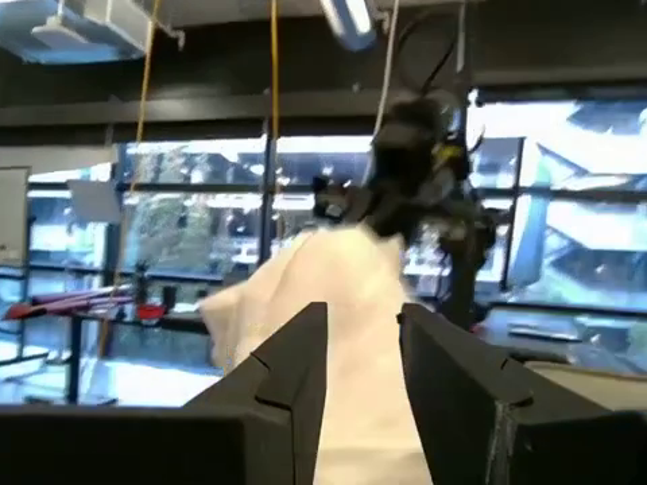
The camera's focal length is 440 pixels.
- Tell me the distance between the surface at <8, 329> and the surface at <182, 30>. Measure in m.
- Between the surface at <8, 329> and the surface at <182, 30>, the distance is 3.39 m.
- What's the 3D distance the surface at <252, 85> to the surface at <556, 213> in m?
- distance from the surface at <252, 85> to the surface at <556, 213> is roughly 2.64 m
- what depth is the surface at <182, 30> at
Measure in m.
- The distance between the lens and the surface at <182, 30> is 3.86 m.
- Tell me the distance between the camera and the surface at <592, 169>. Measure in m.
- Looking through the camera, the surface at <592, 169> is about 3.16 m away.
- What distance is there between the surface at <557, 96> and the surface at <592, 169> in m?
- The vector from the surface at <557, 96> to the surface at <592, 169> has a length of 0.59 m.
